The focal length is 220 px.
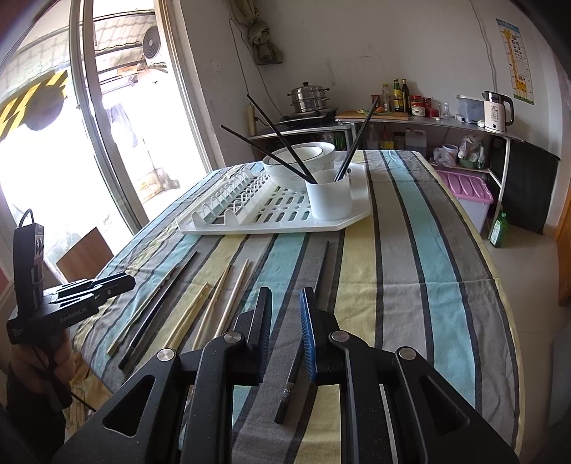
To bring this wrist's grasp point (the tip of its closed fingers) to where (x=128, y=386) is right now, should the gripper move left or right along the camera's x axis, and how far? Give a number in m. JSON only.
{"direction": "left", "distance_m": 0.053}

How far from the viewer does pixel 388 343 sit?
17.0 centimetres

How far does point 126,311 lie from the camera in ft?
0.894

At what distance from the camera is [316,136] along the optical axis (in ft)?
4.492

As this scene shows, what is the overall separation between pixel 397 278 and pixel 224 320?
8.08 inches

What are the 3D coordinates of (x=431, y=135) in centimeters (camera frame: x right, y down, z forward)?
(106.9, -75.0, 119.4)

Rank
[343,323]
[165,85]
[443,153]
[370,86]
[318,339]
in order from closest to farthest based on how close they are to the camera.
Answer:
[318,339] < [343,323] < [443,153] < [370,86] < [165,85]

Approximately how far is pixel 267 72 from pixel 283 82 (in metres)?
0.179

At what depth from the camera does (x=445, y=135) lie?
3.794 ft

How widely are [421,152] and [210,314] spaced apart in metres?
1.597

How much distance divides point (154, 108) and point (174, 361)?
334.7 centimetres

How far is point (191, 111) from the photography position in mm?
1128

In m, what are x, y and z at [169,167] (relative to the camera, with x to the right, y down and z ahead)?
(-1.746, -1.096, 2.901)

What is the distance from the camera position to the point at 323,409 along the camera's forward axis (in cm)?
13.7

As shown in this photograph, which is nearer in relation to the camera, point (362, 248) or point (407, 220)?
point (362, 248)

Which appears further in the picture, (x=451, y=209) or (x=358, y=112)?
(x=358, y=112)

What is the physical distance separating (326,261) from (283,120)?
1303mm

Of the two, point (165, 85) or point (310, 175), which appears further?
point (165, 85)

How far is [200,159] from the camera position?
135.1cm

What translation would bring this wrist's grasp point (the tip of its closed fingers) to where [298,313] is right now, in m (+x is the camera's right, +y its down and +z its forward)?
(0.015, 0.042, 0.095)

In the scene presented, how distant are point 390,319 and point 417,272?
2.97 inches

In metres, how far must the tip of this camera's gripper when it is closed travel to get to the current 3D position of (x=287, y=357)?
0.093

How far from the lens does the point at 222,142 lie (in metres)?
1.289

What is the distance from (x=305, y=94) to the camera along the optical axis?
1231mm

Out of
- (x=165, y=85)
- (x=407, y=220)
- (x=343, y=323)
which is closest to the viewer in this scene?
(x=343, y=323)

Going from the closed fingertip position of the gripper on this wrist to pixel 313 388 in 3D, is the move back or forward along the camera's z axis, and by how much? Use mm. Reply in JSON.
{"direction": "forward", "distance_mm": 27}

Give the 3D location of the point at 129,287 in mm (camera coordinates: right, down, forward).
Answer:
(-184, 57, 210)
